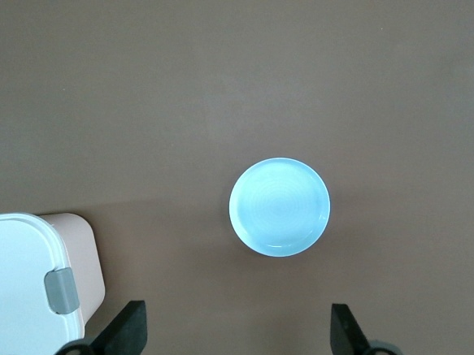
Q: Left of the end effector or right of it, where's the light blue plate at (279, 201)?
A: Right
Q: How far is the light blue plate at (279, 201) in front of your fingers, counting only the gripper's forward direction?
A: 0.425 m
